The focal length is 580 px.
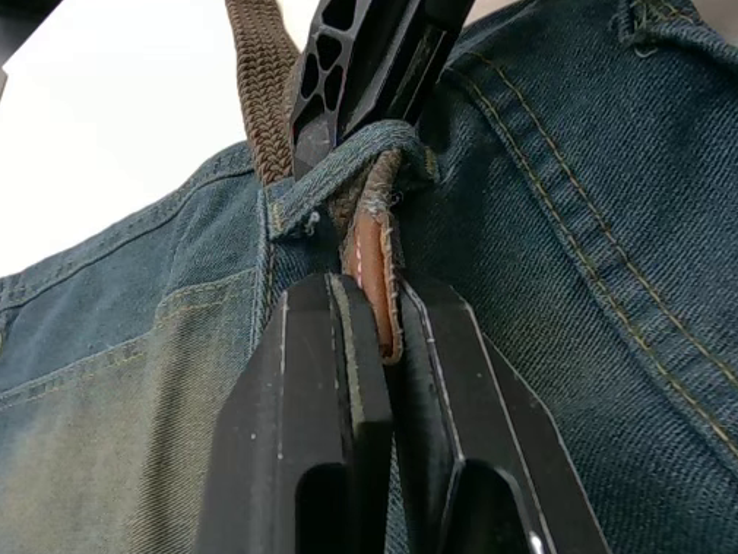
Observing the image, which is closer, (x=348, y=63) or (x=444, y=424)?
(x=444, y=424)

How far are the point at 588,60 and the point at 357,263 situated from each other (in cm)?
8.6

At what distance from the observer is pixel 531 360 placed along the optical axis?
117mm

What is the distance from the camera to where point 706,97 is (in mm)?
118

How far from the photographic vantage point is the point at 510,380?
0.223 ft

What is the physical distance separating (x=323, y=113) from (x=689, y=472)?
0.329 feet

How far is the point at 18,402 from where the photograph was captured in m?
0.256

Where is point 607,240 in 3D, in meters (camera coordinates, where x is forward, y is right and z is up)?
(0.116, 0.047, 0.007)

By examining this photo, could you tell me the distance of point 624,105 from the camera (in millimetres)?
126

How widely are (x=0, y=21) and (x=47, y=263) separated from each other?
2.296ft

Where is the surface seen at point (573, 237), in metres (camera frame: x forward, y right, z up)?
(0.120, 0.041, 0.008)

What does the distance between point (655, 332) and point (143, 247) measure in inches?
8.32

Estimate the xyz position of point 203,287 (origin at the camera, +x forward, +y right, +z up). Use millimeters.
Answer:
(196, -57, -3)

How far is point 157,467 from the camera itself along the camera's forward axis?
0.166 m

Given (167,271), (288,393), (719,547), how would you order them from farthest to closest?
(167,271)
(719,547)
(288,393)

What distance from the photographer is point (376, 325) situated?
2.91 inches

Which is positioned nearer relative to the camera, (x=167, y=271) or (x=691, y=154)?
(x=691, y=154)

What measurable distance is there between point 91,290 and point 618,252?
0.233 meters

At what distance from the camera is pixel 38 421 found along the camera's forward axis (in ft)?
0.780

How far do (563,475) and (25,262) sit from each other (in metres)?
0.363

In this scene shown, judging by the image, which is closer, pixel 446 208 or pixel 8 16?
pixel 446 208

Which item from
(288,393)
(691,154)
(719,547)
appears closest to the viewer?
(288,393)

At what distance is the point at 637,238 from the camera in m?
0.114
